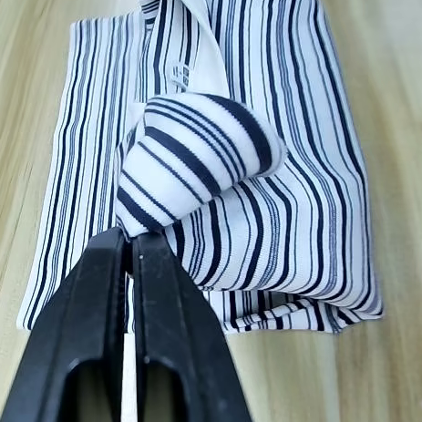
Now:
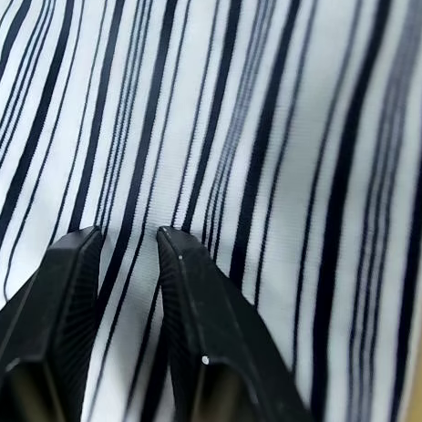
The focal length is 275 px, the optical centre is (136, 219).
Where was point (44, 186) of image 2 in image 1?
[229, 273]
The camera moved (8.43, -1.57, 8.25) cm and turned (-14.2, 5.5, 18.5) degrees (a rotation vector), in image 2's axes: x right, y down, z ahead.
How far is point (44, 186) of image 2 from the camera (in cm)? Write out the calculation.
In image 1: (229, 273)
Lens distortion: small
Corrected for the turn = (229, 273) rotated by (14.2, -5.5, -18.5) degrees = (201, 178)
Shift in x = 201 - 44 = 157 px
Pixels from centre = 201 - 136 = 65 px
Depth = (focal length * move right - pixels from centre * move ahead) / shift = (275 * 8.43 - 65 * 8.25) / 157 = (2318.25 - 536.25) / 157 = 1782 / 157 = 11.4 cm
